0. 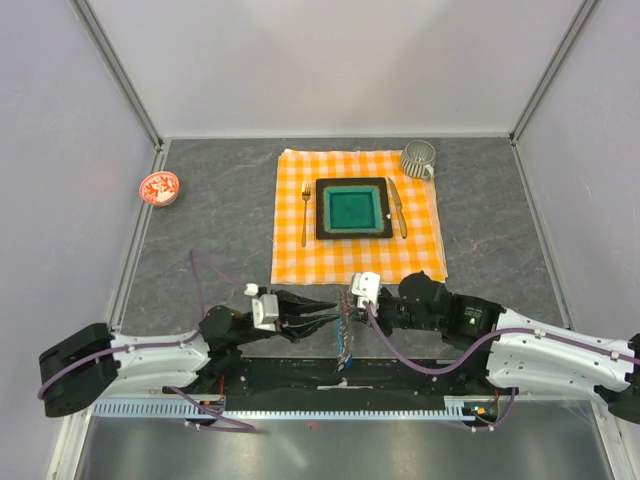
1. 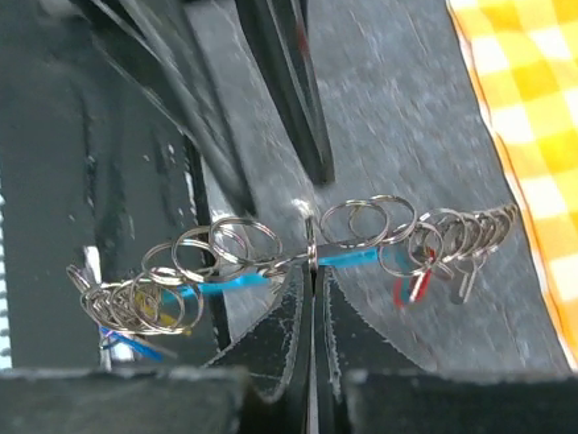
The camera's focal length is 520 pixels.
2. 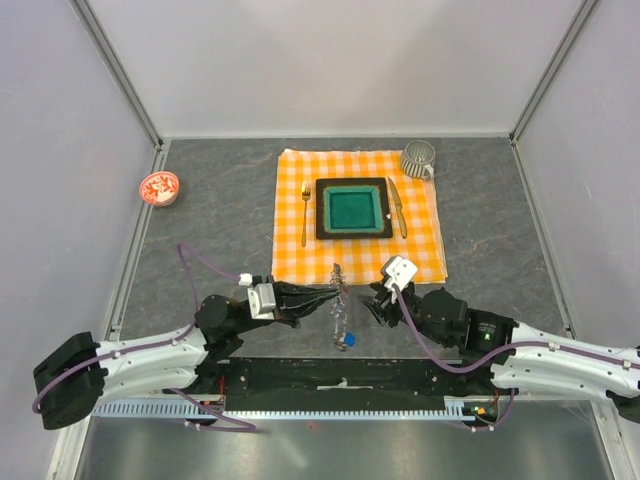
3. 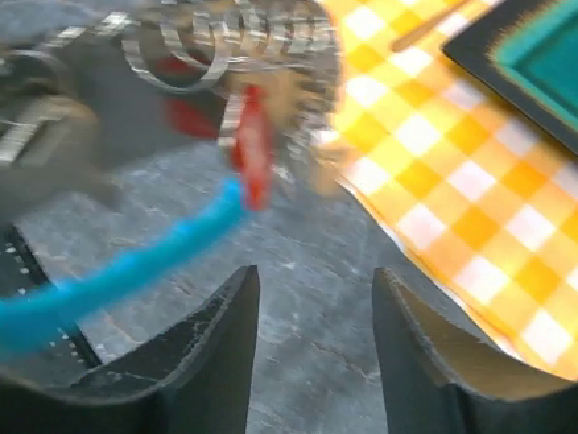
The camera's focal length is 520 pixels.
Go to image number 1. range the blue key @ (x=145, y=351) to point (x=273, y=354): 23 centimeters
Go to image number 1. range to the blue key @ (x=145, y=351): 30 centimeters
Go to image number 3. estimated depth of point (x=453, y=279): 31 centimeters
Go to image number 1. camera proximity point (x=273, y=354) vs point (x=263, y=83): point (x=273, y=354)
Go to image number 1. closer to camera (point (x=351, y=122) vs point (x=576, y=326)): point (x=576, y=326)
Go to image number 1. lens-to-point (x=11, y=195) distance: 32 centimeters
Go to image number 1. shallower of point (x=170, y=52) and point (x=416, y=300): point (x=170, y=52)
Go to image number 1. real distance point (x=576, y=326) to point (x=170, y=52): 28 centimeters
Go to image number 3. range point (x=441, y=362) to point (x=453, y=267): 25 centimeters
